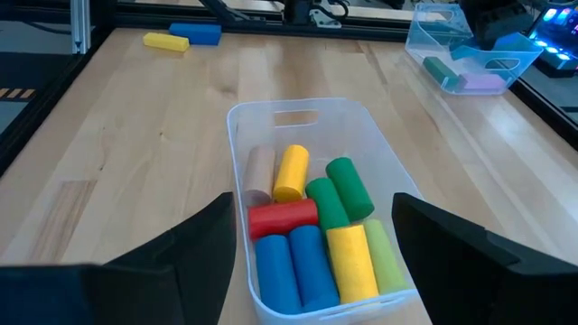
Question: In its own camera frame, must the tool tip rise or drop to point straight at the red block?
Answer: down

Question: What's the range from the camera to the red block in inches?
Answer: 10.1

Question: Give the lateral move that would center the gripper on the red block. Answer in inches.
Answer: left: 0.9

